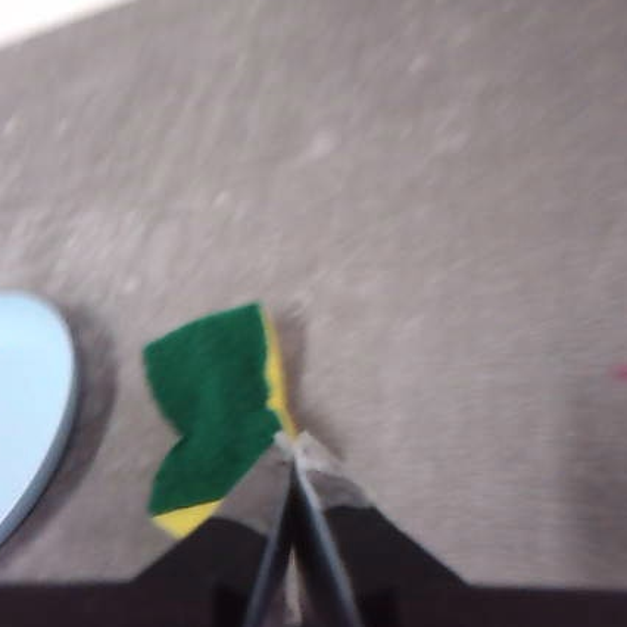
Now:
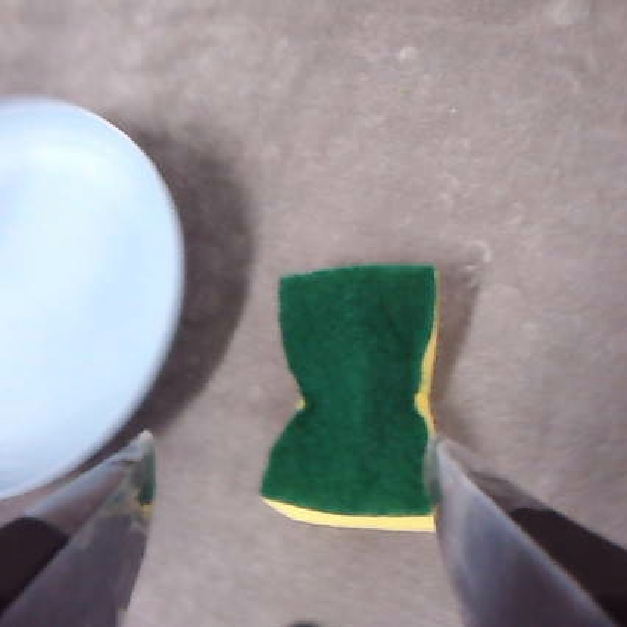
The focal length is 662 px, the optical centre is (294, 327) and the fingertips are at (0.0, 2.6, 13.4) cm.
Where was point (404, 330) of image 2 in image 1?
[245, 352]
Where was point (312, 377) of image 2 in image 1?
[183, 413]
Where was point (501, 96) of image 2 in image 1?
[292, 203]
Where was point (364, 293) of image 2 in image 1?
[208, 333]
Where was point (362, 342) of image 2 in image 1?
[213, 367]
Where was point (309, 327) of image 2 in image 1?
[171, 373]
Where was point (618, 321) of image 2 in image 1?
[408, 311]
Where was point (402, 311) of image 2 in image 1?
[241, 339]
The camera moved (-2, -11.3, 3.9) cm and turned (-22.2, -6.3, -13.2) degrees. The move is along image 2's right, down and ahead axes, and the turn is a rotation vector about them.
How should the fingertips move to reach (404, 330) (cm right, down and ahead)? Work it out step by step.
In image 1: (245, 352)
Lens distortion: small
Corrected for the turn = (245, 352) rotated by (22.2, 6.3, 13.2) degrees = (344, 84)
Shift in y = 84 − 330 = -246 px
Pixels from centre = 84 − 327 = -243 px
Depth = (focal length × move down − pixels from centre × move ahead) ÷ shift = (662 × (-11.3) − (-243) × 3.9) ÷ (-246) = (-7480.6 − (-947.7)) ÷ (-246) = -6532.9 ÷ (-246) = 26.6 cm
Right of the camera = (x − centre x) × depth ÷ focal length = (404 − 294) × 26.6 ÷ 662 = 4.4 cm
Down from the camera = (y − centre y) × depth ÷ focal length = (330 − 327) × 26.6 ÷ 662 = 0.1 cm
Offset = (right, down, depth) − fingertips = (4.4, 0.1, 26.6) − (0.0, 2.6, 13.4) = (4.4, -2.5, 13.2) cm
Between the fingers? no
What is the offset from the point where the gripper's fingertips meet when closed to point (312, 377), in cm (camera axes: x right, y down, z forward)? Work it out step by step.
In image 1: (183, 413)
Lens distortion: small
Corrected for the turn = (183, 413) rotated by (22.2, 6.3, 13.2) degrees = (268, 135)
Shift in y = 135 − 377 = -242 px
Pixels from centre = 135 − 327 = -192 px
Depth = (focal length × move down − pixels from centre × move ahead) ÷ shift = (662 × (-11.3) − (-192) × 3.9) ÷ (-242) = (-7480.6 − (-748.8)) ÷ (-242) = -6731.8 ÷ (-242) = 27.8 cm
Right of the camera = (x − centre x) × depth ÷ focal length = (312 − 294) × 27.8 ÷ 662 = 0.8 cm
Down from the camera = (y − centre y) × depth ÷ focal length = (377 − 327) × 27.8 ÷ 662 = 2.1 cm
Offset = (right, down, depth) − fingertips = (0.8, 2.1, 27.8) − (0.0, 2.6, 13.4) = (0.8, -0.5, 14.4) cm
Between the fingers? no
